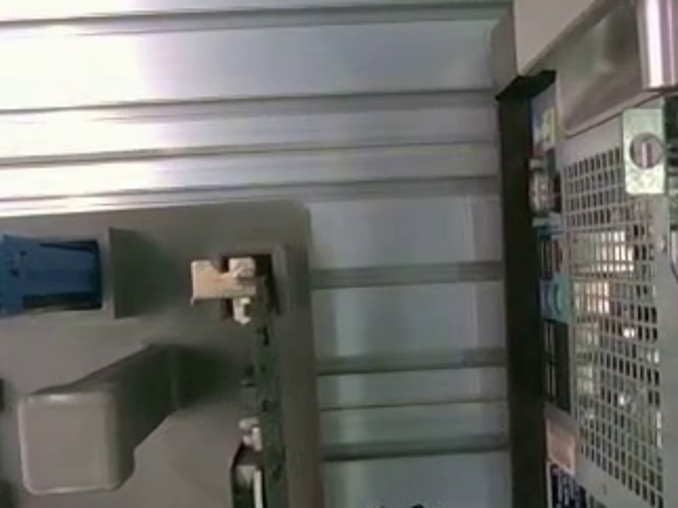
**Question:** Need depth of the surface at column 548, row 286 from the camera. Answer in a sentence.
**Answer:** It's about 0.345 m away.

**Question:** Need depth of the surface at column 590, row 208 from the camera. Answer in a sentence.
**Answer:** It's about 0.290 m away.

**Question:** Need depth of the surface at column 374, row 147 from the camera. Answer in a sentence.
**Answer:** It's about 0.377 m away.

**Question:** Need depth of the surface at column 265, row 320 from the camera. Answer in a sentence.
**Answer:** It's about 0.313 m away.

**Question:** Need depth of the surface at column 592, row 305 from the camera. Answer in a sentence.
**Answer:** It's about 0.292 m away.

